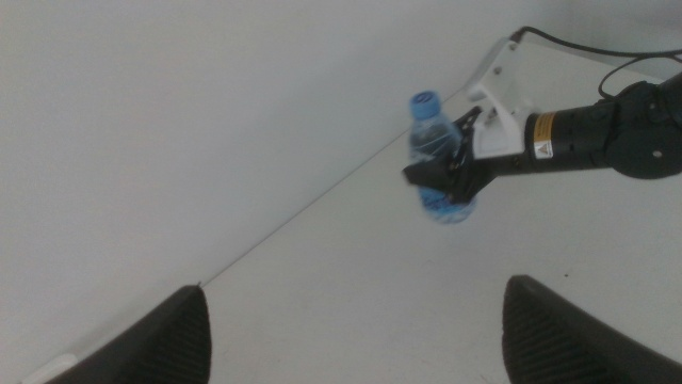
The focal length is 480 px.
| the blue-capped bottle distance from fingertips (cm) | 39.6 |
